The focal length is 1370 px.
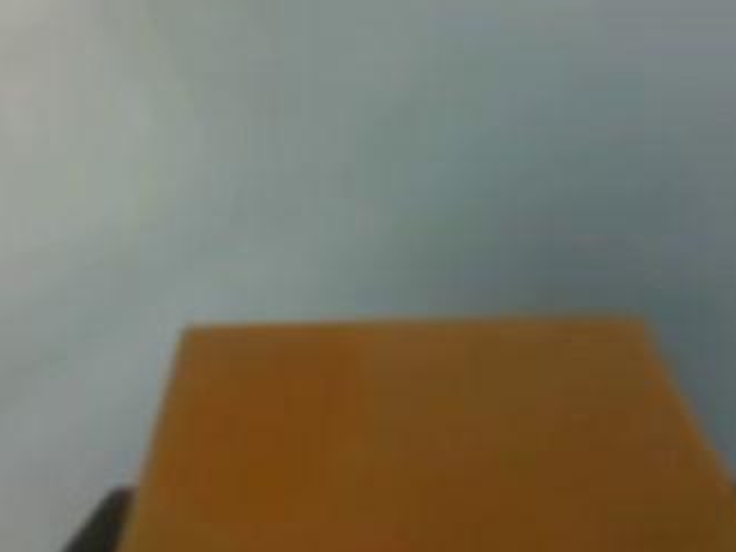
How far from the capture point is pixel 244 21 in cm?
28.4

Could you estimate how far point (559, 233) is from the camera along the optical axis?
293 mm

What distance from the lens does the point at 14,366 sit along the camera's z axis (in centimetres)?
29.0

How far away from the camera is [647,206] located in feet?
0.96

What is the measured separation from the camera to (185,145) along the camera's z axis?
0.939 ft

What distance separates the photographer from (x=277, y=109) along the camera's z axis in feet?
0.94

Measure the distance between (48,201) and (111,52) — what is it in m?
0.03

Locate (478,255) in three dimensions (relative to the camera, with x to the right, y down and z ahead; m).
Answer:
(0.024, -0.004, 0.292)

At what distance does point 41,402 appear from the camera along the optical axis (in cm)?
29.1

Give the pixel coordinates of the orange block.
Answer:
[435, 523]

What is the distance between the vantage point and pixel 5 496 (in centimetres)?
29.2

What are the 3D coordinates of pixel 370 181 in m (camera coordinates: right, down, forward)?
(0.000, -0.020, 0.289)

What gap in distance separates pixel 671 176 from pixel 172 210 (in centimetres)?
10.6

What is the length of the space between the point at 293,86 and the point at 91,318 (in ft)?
0.21
